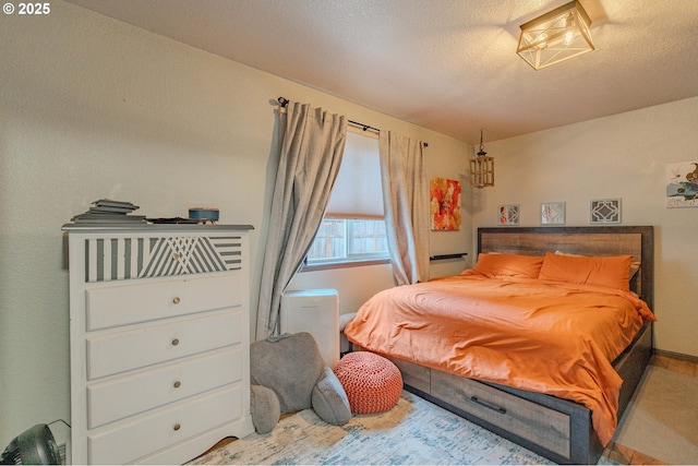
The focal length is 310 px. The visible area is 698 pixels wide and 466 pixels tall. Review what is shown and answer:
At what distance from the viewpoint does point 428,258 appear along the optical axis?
3570mm

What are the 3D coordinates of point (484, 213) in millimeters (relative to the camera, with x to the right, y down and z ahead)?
(1899, -275, 4383)

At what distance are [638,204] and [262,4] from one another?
382 centimetres

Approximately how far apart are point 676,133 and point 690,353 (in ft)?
6.76

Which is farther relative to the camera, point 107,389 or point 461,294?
point 461,294

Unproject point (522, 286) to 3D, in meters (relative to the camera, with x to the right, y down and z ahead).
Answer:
(1.58, 0.49, 2.85)

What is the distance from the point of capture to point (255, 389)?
1911mm

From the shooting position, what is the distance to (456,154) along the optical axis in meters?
4.21

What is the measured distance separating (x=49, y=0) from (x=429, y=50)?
7.13 feet

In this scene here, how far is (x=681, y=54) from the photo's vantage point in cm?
215

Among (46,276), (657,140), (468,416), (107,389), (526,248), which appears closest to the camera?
(107,389)

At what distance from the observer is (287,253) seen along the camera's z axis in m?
2.41

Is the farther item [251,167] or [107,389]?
[251,167]

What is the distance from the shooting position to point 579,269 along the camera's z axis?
9.98 ft

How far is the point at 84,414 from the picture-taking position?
1342 millimetres

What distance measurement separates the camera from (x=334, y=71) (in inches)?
94.6

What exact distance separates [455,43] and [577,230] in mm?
2677

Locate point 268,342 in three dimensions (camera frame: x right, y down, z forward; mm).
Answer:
(-554, 754, 2166)

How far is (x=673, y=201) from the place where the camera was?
2.97 metres

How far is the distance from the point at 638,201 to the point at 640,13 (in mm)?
2125

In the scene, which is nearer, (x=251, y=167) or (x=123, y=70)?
(x=123, y=70)

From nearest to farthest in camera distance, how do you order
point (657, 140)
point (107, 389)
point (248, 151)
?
point (107, 389) < point (248, 151) < point (657, 140)

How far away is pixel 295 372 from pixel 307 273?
0.85 meters
